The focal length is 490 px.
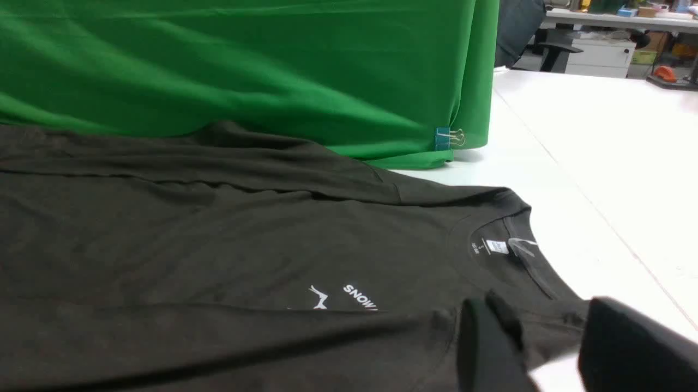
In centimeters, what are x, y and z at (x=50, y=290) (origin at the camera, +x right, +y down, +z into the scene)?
(-22.3, 6.6, 37.4)

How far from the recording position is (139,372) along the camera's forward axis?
0.31 metres

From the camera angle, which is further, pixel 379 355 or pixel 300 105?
pixel 300 105

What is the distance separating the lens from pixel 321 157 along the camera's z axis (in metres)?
0.63

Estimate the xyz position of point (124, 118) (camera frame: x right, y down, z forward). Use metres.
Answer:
(-0.294, -0.111, 0.658)

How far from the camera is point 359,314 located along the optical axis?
1.225 feet

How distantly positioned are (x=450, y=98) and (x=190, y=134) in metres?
0.34

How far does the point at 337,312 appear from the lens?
0.37m

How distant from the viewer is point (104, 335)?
1.104 feet

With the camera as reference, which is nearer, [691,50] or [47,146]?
[47,146]

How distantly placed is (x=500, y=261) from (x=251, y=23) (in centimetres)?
39.5

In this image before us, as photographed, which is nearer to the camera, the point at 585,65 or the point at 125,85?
the point at 125,85

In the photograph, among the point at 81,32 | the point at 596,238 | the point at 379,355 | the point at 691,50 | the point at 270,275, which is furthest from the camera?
the point at 691,50

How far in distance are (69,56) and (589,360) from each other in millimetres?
665

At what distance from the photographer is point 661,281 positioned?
0.44 meters

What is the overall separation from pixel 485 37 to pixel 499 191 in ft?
0.62

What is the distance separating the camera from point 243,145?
0.64 meters

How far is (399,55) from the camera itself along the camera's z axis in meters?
0.60

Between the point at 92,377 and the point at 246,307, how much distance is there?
0.11 m

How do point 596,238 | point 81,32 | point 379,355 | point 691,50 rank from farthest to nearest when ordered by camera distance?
1. point 691,50
2. point 81,32
3. point 596,238
4. point 379,355

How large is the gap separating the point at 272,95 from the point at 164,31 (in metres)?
0.15

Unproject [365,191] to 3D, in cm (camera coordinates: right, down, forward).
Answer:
(2.1, -1.2, 56.9)

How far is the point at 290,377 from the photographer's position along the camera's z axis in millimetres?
318
